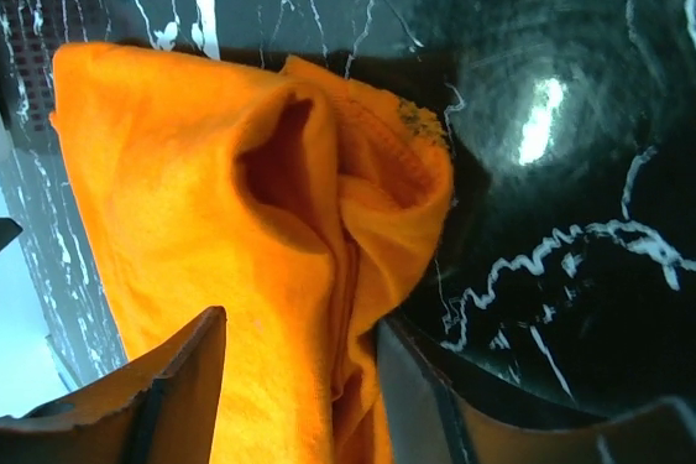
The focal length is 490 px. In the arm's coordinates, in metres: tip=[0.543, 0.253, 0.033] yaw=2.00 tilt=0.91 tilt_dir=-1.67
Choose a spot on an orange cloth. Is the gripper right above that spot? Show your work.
Orange cloth: pixel (282, 198)
Spot straight below the gripper: (299, 313)
Gap right in the picture ≈ 0.000 m
Gap up in the picture ≈ 0.039 m
Picture right, in the arm's axes = (cos(yaw), sin(yaw)) = (cos(2.00), sin(2.00)) = (-0.416, 0.909)
Picture up, in the arm's axes = (-sin(yaw), cos(yaw)) = (-0.909, -0.416)
Move = gap right × picture right + gap up × picture up = 0.000 × (-0.416, 0.909) + 0.039 × (-0.909, -0.416) = (-0.035, -0.016) m
Target = tip + move = (0.543, 0.253) + (-0.035, -0.016) = (0.508, 0.237) m
Length of the move = √((-0.035)² + (-0.016)²) = 0.038 m
Lined up (within 0.02 m)? 0.038 ≥ 0.02, so no
